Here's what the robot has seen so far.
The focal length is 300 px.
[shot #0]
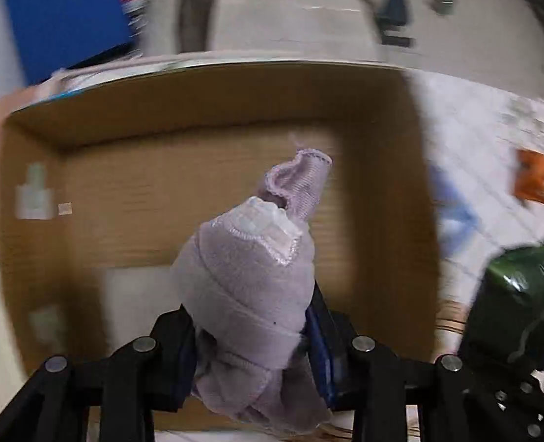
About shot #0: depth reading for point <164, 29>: 56 centimetres.
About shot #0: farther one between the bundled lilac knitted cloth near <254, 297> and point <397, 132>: Point <397, 132>.
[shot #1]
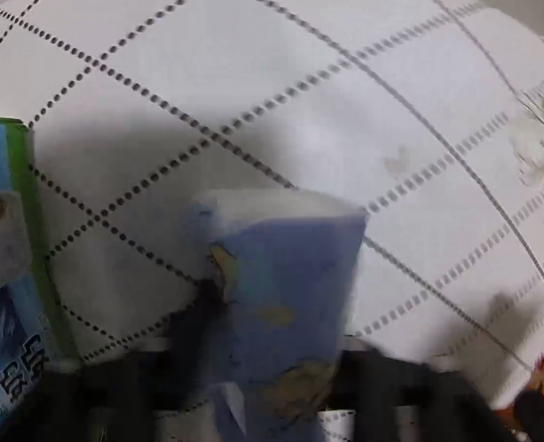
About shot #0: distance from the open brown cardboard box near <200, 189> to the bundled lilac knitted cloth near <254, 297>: 20 centimetres.
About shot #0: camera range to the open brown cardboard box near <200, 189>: 27 centimetres.
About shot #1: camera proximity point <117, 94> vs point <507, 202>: Point <117, 94>.
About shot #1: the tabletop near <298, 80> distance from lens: 10 centimetres.
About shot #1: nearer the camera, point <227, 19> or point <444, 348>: Point <227, 19>.
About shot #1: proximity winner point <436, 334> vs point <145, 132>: Point <145, 132>.
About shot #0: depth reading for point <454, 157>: 31 centimetres.
